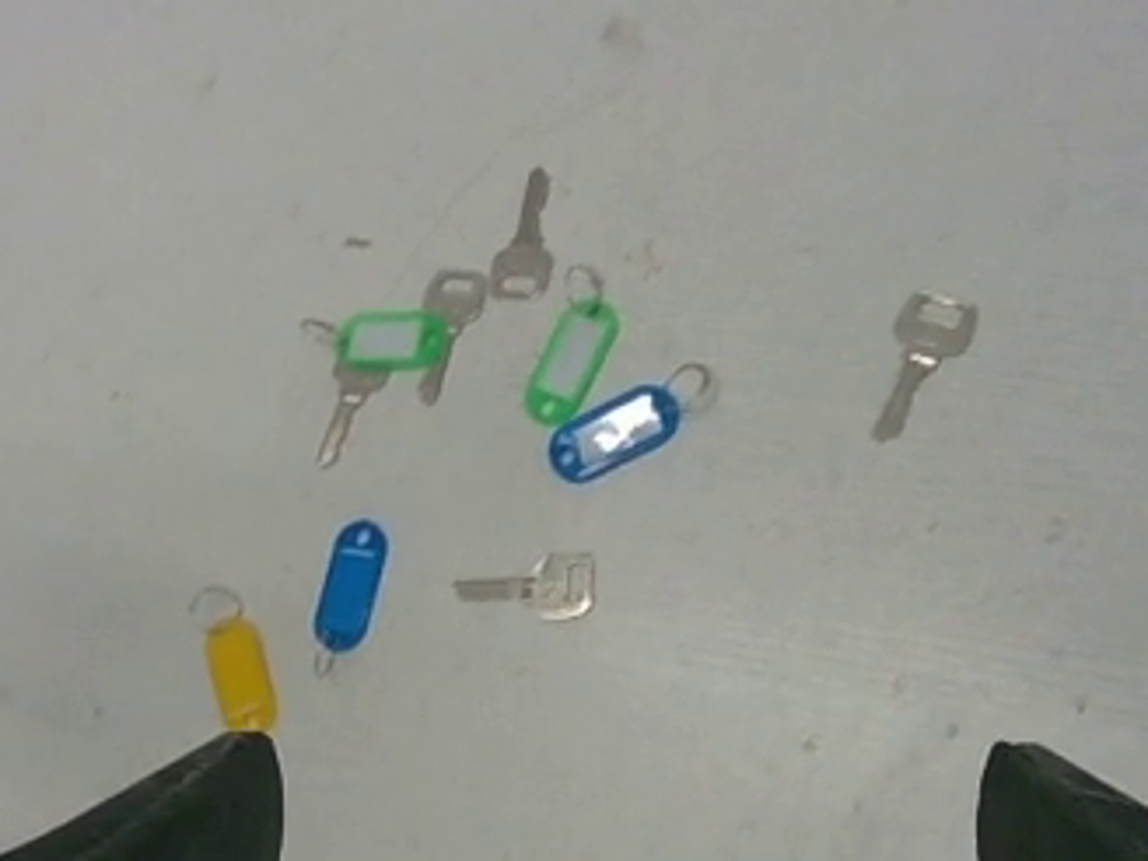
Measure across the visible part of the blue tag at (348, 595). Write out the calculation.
Actual span ≈ 5.0 cm
Endpoints: (332, 654), (369, 522)
Span in the image = √((369 - 332)² + (654 - 522)²) = 137 px
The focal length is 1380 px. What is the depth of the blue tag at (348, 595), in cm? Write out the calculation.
Distance = focal length · actual span / span in the image = 1380 · 5.0 / 137 = 50.4 cm
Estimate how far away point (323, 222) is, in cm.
55.1
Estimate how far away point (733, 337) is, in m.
0.471
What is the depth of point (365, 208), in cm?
54.4
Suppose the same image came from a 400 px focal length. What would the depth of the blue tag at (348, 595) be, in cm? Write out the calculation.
Distance = focal length · actual span / span in the image = 400 · 5.0 / 137 = 14.6 cm
